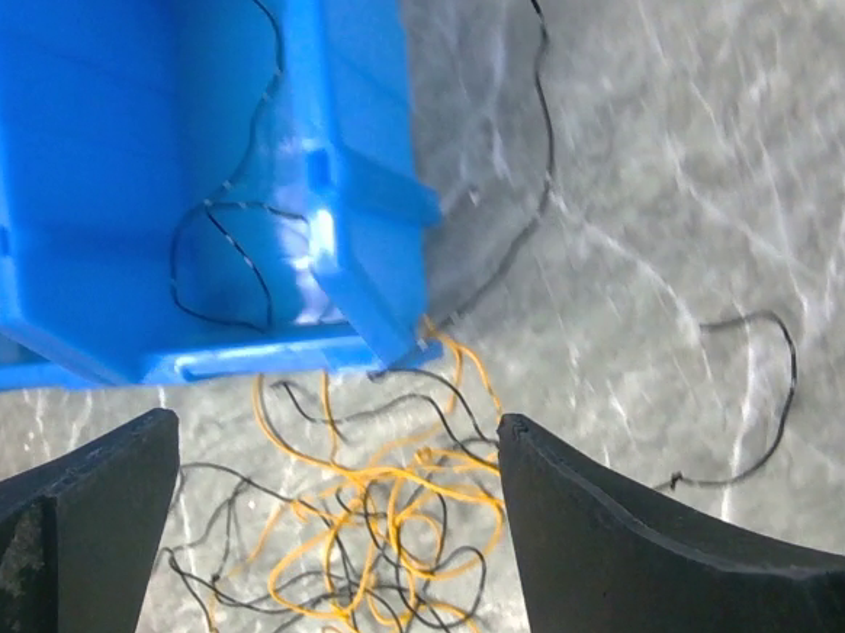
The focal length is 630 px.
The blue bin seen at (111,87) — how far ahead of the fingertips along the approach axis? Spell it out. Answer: twenty centimetres
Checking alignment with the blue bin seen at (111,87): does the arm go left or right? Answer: left
